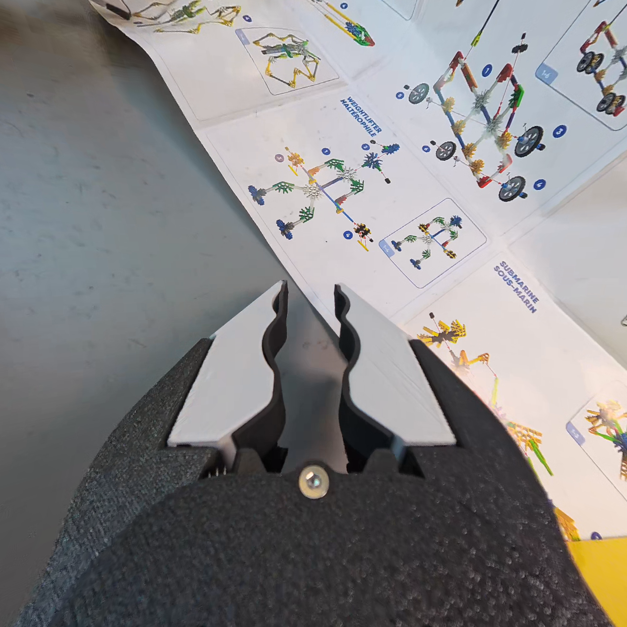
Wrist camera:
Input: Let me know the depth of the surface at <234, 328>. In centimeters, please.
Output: 10.0 cm
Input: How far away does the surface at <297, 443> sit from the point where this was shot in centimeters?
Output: 14.3 cm
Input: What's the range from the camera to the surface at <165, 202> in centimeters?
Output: 17.7 cm
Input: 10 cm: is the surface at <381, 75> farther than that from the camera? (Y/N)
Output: Y
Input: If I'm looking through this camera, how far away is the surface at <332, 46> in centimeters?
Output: 22.5 cm
